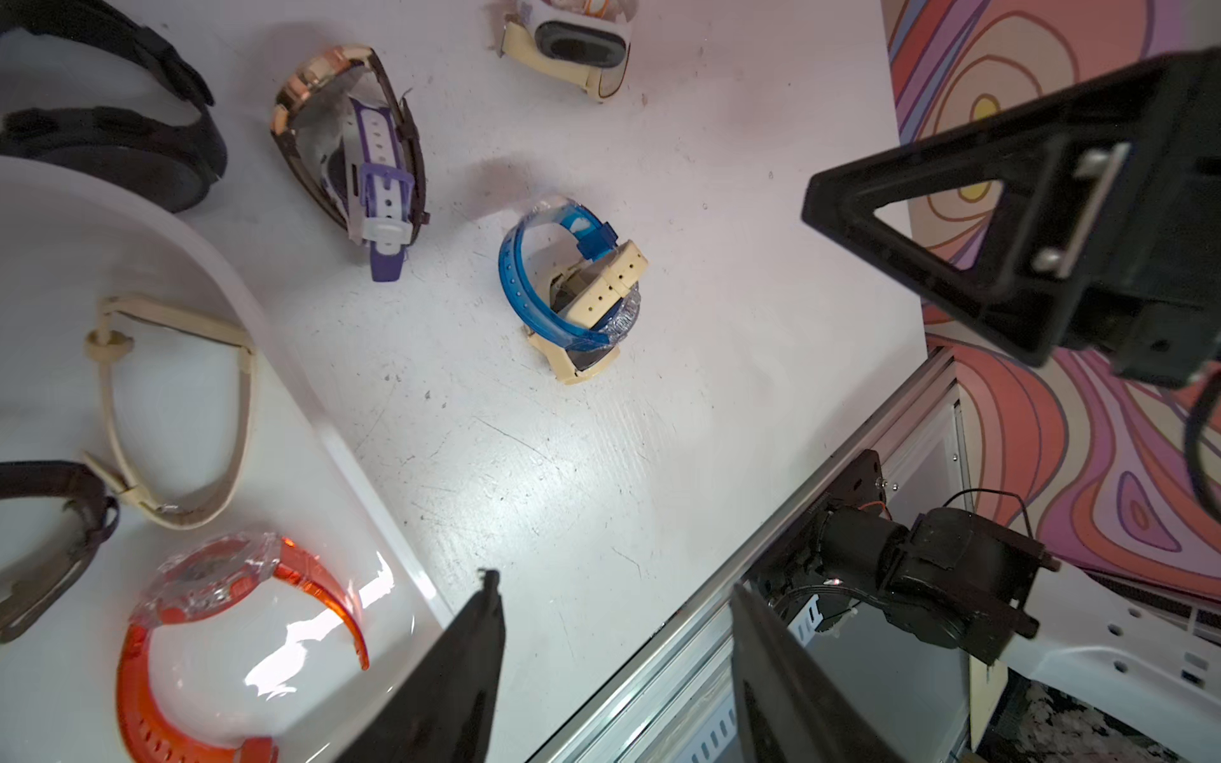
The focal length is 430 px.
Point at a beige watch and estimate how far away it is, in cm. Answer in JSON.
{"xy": [108, 345], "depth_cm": 14.7}
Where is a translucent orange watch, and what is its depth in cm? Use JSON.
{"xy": [205, 578], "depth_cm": 15.8}
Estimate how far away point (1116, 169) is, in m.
0.111
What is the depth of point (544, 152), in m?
0.243
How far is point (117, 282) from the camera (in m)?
0.157
